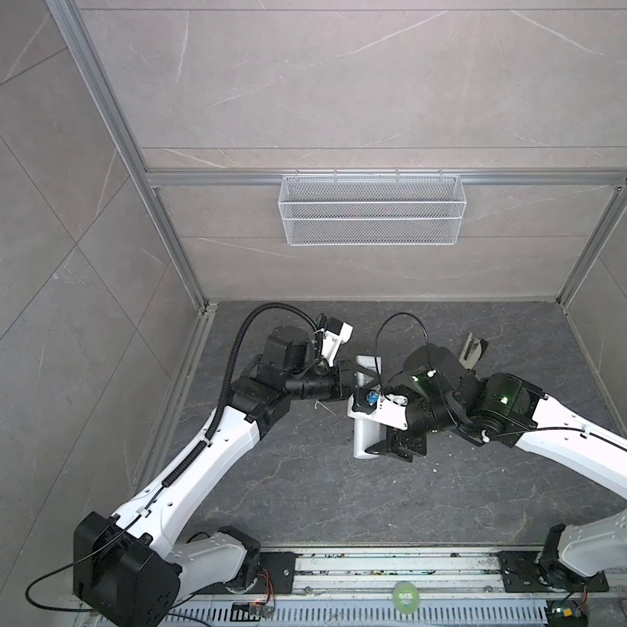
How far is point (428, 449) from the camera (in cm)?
91.7
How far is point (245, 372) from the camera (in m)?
0.593
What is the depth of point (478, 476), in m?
0.875
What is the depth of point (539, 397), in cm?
47.4
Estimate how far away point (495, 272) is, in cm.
119.1
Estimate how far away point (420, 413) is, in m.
0.562
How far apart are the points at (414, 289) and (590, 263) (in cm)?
51.9
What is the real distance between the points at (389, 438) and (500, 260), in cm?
78.0
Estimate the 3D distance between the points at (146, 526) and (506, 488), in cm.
73.0
